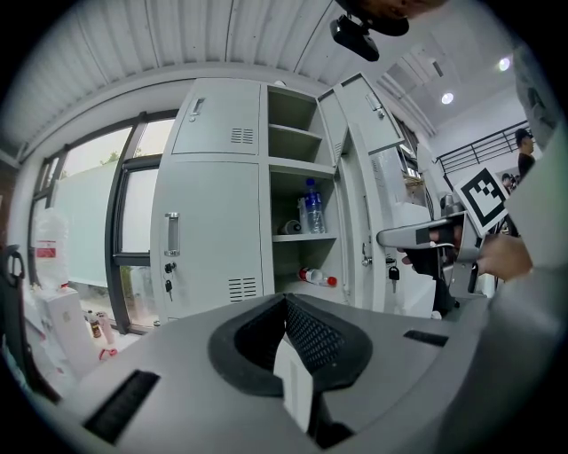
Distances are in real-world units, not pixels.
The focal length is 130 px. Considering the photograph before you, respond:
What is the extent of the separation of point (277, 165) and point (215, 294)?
401 millimetres

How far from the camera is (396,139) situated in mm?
291

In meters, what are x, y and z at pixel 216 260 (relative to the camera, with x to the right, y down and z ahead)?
(-0.163, 0.078, 0.306)

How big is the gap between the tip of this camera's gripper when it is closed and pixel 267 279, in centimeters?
24.8

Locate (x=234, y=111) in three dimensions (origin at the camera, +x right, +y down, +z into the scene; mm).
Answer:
(-170, -412, 365)

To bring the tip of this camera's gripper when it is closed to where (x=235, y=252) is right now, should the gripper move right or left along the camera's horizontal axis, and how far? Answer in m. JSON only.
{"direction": "left", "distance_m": 0.127}

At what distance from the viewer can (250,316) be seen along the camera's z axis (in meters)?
0.072

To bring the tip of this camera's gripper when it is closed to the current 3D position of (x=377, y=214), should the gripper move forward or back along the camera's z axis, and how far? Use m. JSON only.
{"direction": "forward", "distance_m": 0.094}

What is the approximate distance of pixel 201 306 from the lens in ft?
0.915

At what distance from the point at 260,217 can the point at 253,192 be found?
72 millimetres

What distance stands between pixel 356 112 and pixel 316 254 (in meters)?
0.633

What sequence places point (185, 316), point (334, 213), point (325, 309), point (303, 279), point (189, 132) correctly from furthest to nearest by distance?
point (303, 279)
point (334, 213)
point (189, 132)
point (185, 316)
point (325, 309)

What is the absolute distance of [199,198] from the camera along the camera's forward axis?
309mm

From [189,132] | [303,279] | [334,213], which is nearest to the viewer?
[189,132]

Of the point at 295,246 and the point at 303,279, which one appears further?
the point at 295,246

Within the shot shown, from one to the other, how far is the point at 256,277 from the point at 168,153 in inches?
17.14

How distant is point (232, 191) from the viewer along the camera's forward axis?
0.337 meters

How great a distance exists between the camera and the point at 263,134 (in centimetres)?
38.6

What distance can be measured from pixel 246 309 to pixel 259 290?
0.896 ft

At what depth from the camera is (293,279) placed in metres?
0.628

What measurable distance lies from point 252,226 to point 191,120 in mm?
417

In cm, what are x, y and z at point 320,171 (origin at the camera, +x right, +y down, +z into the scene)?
(12.9, -19.8, 43.4)

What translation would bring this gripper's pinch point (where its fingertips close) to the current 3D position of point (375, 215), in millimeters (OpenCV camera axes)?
(151, -77, 94)

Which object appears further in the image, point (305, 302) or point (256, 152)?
point (256, 152)

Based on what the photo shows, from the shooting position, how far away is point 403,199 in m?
0.723

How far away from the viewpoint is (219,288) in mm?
299

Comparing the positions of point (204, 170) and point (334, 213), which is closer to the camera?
point (204, 170)
